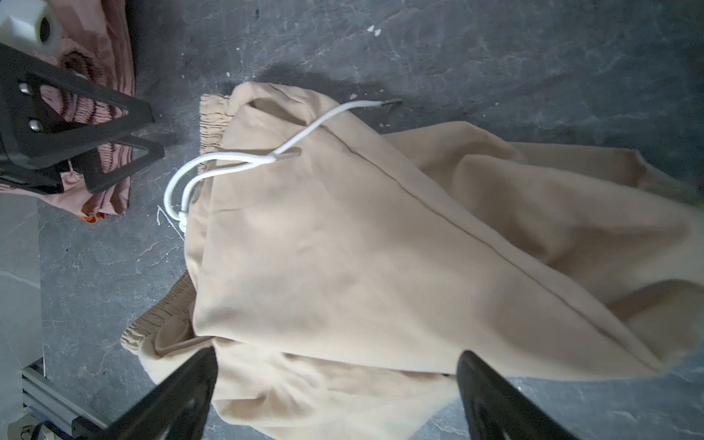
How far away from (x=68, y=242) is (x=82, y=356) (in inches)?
7.32

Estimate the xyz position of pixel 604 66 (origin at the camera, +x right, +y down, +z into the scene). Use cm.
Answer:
(17.3, -9.4, 16.1)

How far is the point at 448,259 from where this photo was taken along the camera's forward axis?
0.433 feet

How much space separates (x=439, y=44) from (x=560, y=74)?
8.6 cm

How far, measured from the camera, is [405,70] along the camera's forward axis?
206 mm

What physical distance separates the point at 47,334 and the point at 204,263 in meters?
0.558

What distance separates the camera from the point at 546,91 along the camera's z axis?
172 millimetres

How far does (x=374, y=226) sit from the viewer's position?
0.487 feet

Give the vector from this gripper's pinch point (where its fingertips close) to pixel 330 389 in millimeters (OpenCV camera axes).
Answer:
(-4, 47, 57)

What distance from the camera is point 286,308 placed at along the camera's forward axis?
6.29 inches

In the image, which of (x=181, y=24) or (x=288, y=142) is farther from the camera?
(x=181, y=24)

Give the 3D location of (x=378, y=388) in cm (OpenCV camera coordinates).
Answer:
(2.4, 9.3, 14.5)

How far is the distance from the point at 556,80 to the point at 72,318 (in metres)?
0.717

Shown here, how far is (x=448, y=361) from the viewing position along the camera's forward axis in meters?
0.127

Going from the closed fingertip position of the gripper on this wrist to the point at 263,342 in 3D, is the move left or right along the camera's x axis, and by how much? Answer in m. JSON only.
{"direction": "left", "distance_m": 0.047}

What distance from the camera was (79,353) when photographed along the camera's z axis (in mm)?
428

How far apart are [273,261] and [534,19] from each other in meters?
0.242

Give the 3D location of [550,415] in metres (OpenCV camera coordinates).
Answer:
(0.156, 0.134, 0.180)

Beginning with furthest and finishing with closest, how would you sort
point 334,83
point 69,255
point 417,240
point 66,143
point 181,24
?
point 69,255
point 181,24
point 334,83
point 66,143
point 417,240

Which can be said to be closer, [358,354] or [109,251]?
[358,354]

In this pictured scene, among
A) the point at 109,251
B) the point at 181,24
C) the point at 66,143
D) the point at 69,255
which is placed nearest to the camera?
the point at 66,143

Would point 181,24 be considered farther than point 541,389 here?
Yes

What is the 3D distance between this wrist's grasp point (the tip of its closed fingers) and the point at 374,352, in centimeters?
5.2

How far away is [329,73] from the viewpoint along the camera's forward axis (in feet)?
0.757

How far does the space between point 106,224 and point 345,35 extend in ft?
1.392

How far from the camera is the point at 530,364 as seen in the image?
0.114 metres

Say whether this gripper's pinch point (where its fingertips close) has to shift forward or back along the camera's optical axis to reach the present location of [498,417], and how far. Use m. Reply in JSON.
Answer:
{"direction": "back", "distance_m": 0.023}
